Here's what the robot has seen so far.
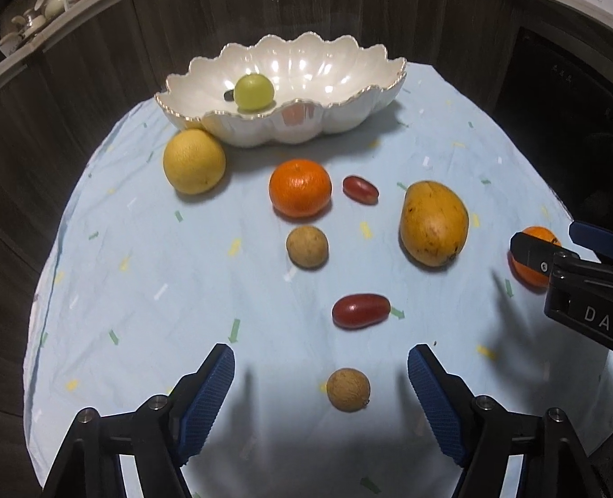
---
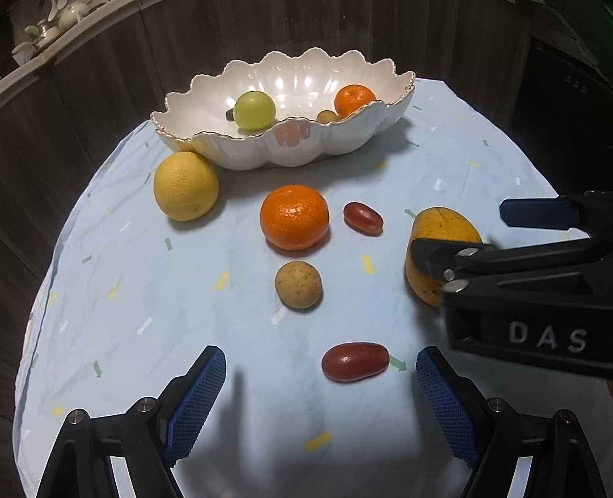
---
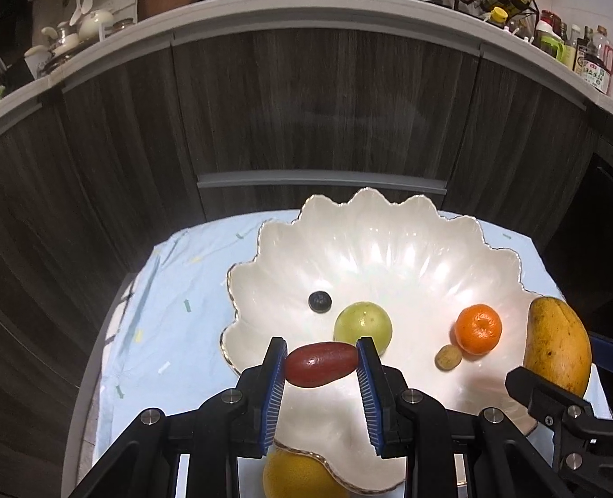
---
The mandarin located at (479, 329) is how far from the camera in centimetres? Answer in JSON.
{"answer_cm": 19.8}
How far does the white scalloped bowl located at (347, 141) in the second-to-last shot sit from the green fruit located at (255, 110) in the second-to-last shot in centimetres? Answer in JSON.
{"answer_cm": 12.3}
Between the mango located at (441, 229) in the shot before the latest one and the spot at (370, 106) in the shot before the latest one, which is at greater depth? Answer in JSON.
{"answer": "spot at (370, 106) in the shot before the latest one"}
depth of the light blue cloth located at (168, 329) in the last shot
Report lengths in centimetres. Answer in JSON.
{"answer_cm": 24.2}
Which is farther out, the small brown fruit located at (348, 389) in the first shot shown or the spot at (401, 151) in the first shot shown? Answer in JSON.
{"answer": "spot at (401, 151) in the first shot shown"}
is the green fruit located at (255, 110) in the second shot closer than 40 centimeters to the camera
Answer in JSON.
{"answer": true}
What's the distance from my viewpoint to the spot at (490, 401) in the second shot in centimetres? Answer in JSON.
{"answer_cm": 6.3}
